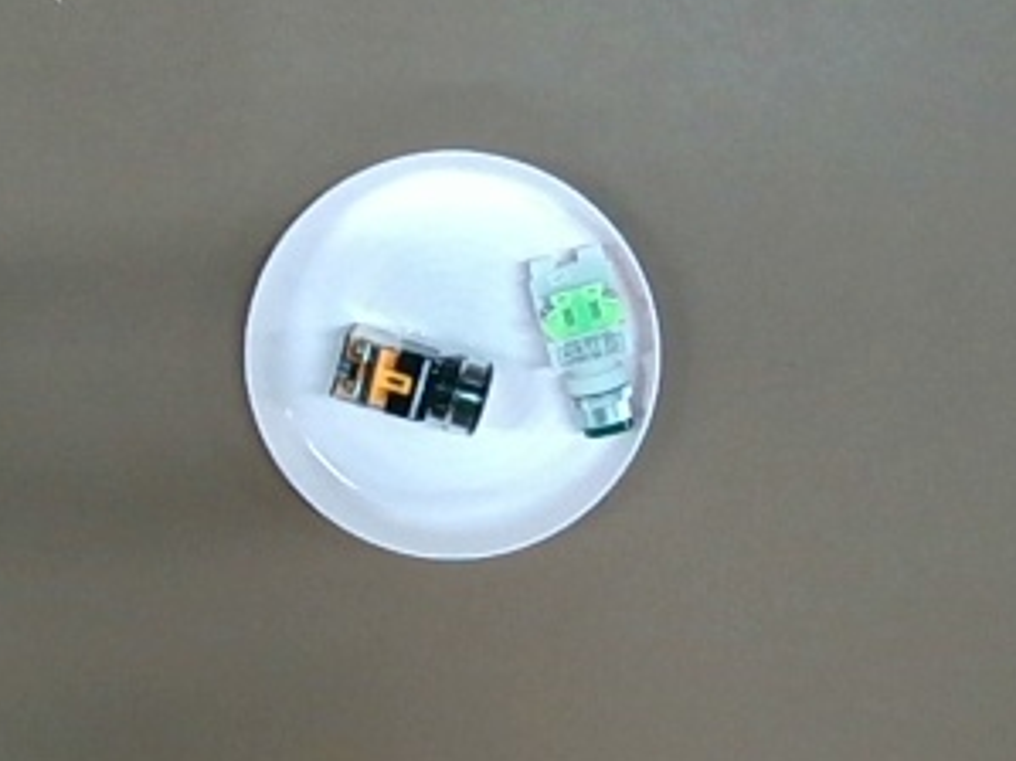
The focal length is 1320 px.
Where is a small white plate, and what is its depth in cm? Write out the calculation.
Position in the image: (416, 246)
Endpoints: (246, 356), (660, 356)
Apparent size = 660 − 246 = 414 px
True size ≈ 18.5 cm
Distance = focal length × true size / apparent size = 1320 × 18.5 / 414 = 59.0 cm
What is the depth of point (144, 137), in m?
0.584
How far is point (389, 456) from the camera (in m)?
0.603
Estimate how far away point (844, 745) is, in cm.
63.9
